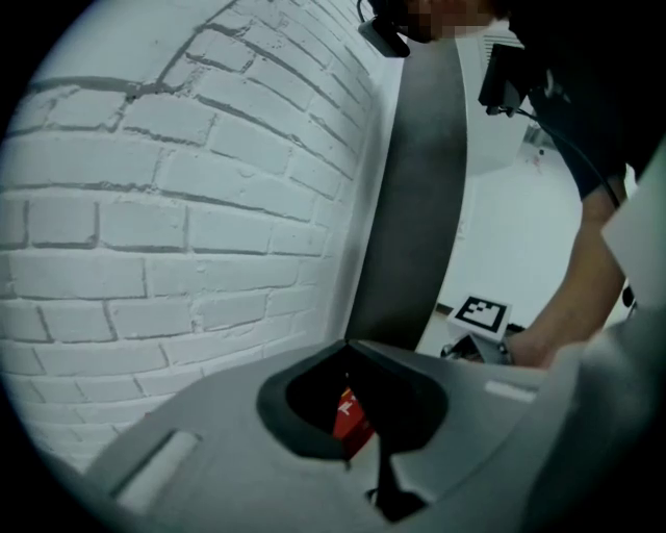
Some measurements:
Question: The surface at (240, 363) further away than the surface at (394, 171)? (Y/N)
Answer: N

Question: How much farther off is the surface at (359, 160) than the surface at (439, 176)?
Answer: Estimated 49 mm.

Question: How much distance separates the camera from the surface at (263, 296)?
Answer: 258 mm, roughly.

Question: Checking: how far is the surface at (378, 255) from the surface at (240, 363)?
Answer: About 383 mm apart.

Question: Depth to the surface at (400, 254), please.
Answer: 352 mm or so.

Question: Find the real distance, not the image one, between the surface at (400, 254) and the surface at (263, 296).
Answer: They're about 303 mm apart.

